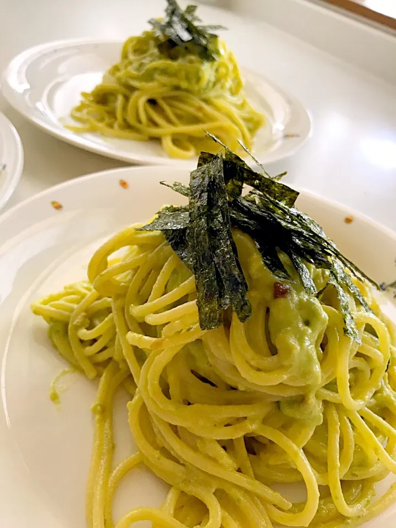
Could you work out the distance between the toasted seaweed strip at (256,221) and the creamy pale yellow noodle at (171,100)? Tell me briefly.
Around 0.200 m, point to point.

